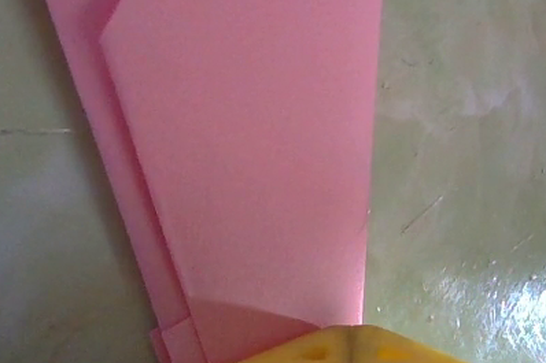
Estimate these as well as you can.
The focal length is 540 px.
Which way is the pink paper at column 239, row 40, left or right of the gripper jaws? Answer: left
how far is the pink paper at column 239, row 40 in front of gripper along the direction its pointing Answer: 0.008 metres
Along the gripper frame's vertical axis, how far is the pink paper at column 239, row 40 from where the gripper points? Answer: up: 0.048 metres
